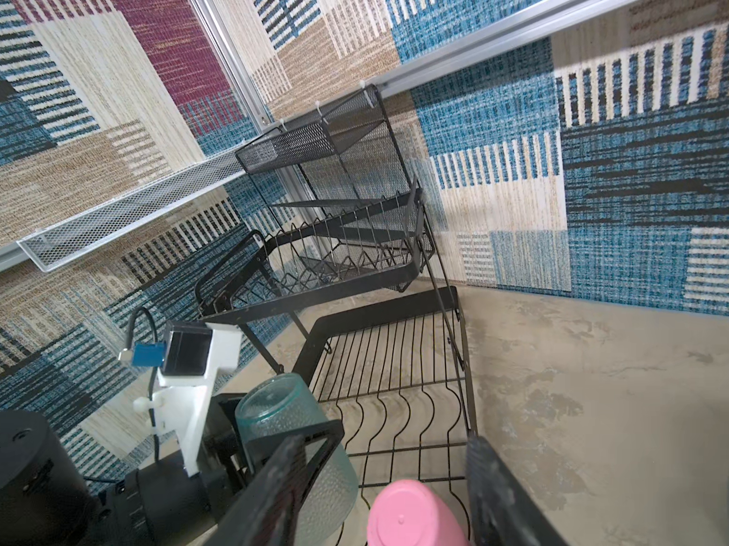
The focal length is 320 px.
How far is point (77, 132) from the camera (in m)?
0.562
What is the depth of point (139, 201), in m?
0.593
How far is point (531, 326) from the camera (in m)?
0.509
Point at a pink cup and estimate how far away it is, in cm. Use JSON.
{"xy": [413, 527], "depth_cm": 23.7}
